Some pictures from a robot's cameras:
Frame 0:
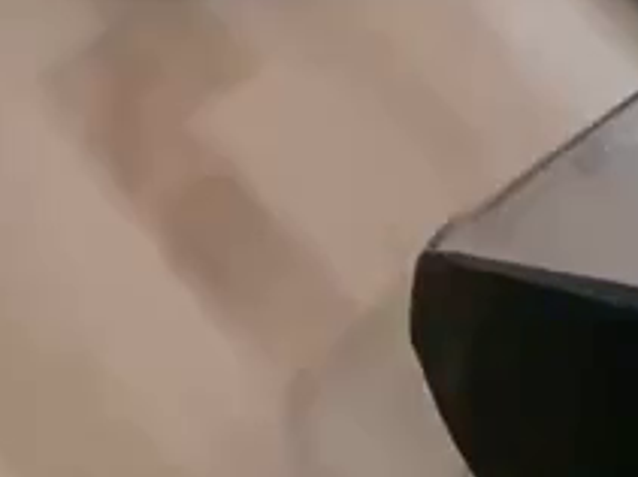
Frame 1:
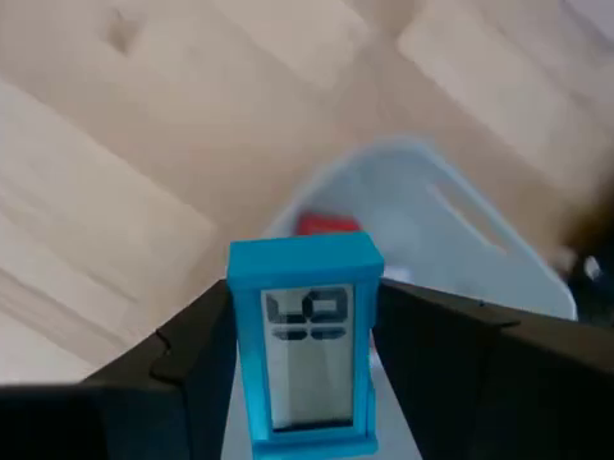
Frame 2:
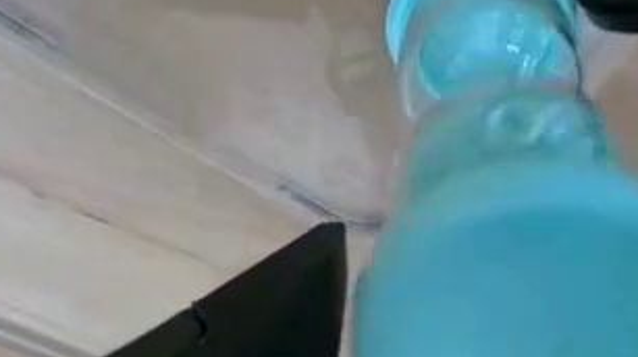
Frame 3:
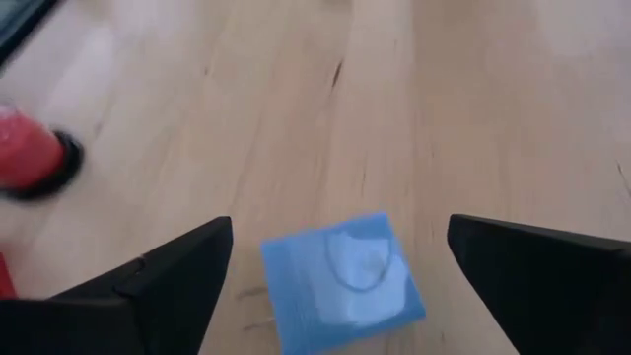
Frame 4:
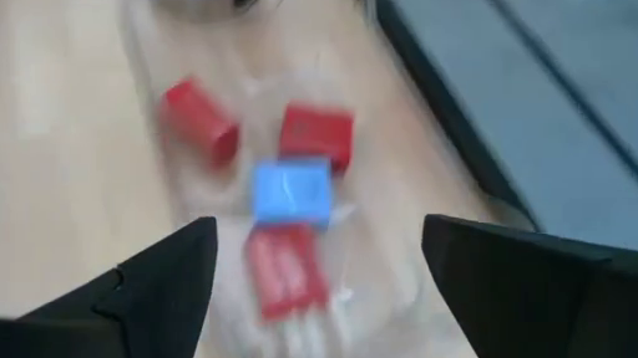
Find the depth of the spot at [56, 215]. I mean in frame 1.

Approximately 8.9 inches.

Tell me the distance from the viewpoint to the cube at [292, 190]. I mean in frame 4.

Approximately 11.3 inches.

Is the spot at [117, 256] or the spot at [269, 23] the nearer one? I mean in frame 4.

The spot at [117, 256].

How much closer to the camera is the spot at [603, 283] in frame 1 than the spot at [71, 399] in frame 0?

1.8 inches.

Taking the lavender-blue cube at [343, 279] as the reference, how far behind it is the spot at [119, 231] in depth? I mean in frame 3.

Approximately 1.6 inches.

